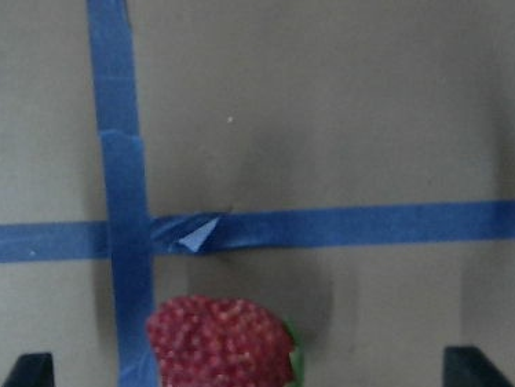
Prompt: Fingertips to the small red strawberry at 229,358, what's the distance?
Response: 2.5 cm

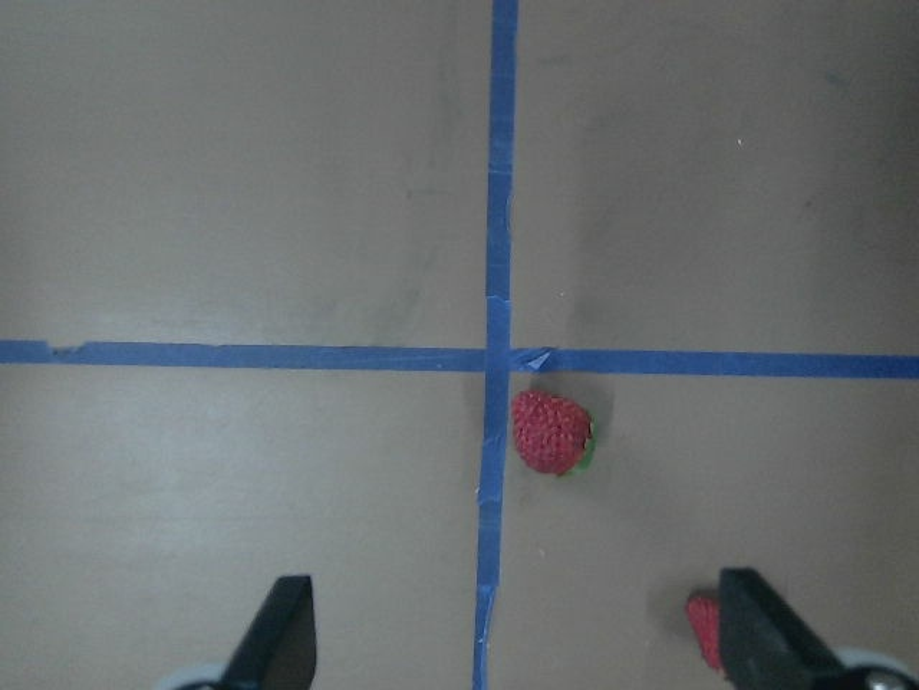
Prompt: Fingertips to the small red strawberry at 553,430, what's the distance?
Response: 10.1 cm

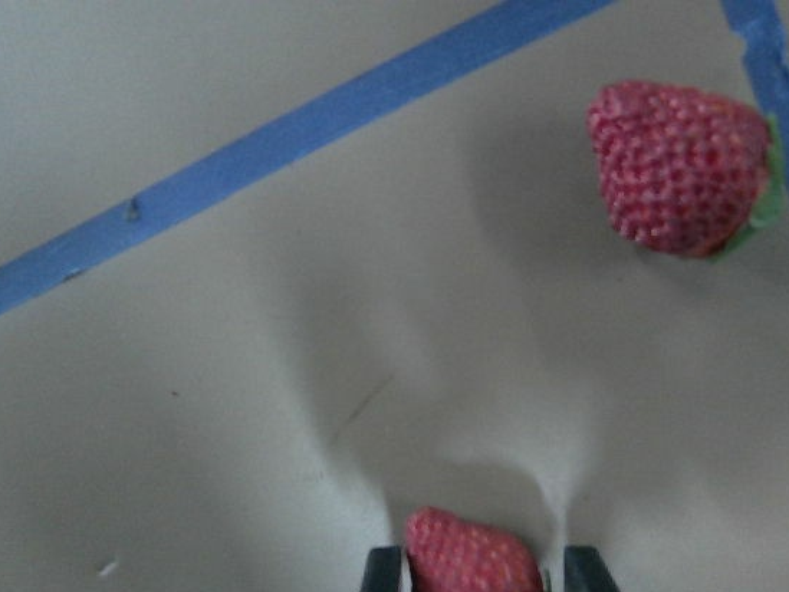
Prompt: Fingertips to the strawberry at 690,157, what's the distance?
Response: 10.6 cm

